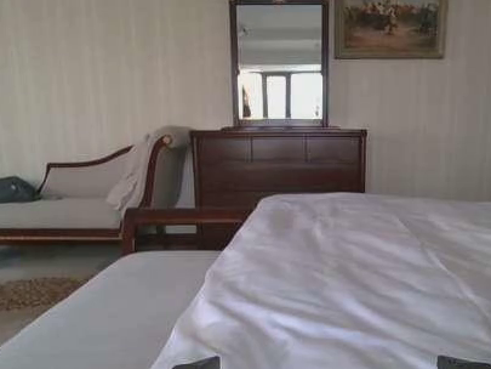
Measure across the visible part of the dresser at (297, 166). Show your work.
True span ≈ 114.1 cm
Endpoints: (193, 169), (364, 165)
Span in the image = √((364 - 193)² + (169 - 165)²) = 171 px
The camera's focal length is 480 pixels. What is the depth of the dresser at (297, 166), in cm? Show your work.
Depth = focal length · true span / span in the image = 480 · 114.1 / 171 = 320.3 cm
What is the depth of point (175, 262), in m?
1.562
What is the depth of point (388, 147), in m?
3.635
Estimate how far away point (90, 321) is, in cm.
107.2
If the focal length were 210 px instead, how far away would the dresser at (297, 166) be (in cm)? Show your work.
Depth = focal length · true span / span in the image = 210 · 114.1 / 171 = 140.1 cm
